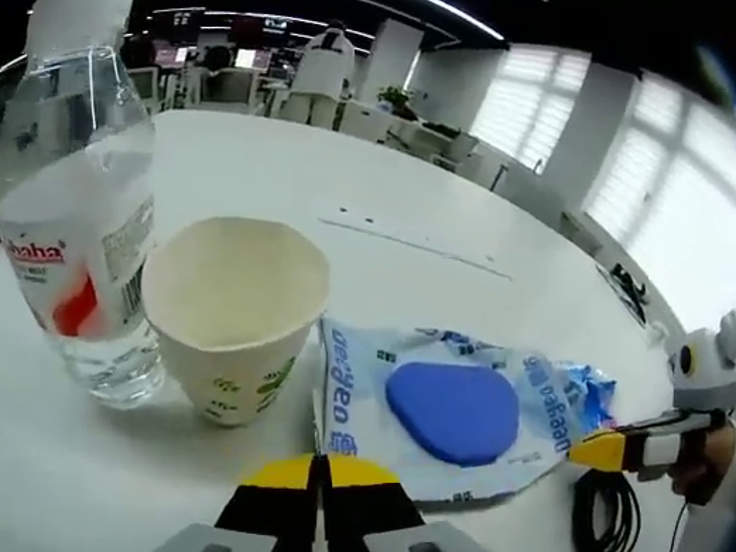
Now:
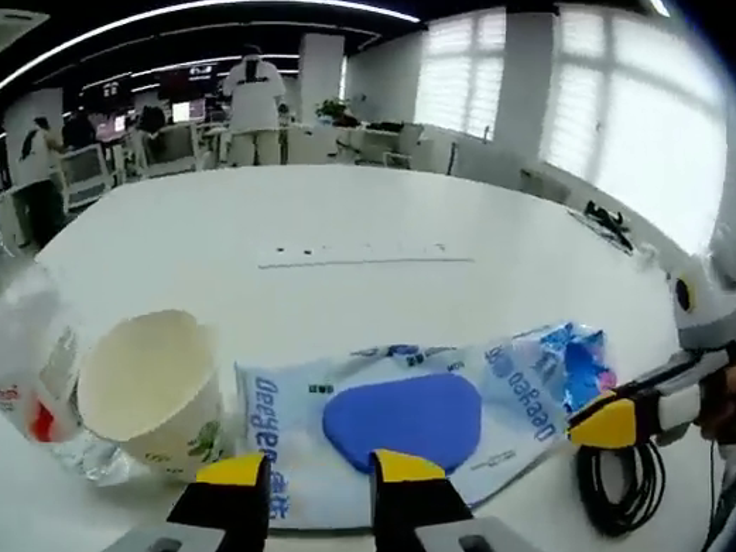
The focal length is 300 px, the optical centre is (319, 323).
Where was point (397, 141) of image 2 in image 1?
[448, 147]
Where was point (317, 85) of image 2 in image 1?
[385, 70]
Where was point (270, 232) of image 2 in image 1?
[333, 192]
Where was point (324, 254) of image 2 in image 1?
[384, 228]
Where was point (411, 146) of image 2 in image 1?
[461, 155]
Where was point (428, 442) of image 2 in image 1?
[473, 430]
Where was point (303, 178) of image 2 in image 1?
[364, 153]
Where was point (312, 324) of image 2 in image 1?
[373, 290]
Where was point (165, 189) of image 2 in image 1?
[225, 124]
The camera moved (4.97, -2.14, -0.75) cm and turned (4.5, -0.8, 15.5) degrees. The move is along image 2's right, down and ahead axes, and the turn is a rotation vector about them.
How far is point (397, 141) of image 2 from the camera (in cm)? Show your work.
In image 1: (448, 147)
Lens distortion: too large to triangulate
Estimated depth ≈ 270.8 cm
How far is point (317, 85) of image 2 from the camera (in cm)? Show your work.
In image 1: (385, 70)
Lens distortion: too large to triangulate
Estimated depth ≈ 422.6 cm
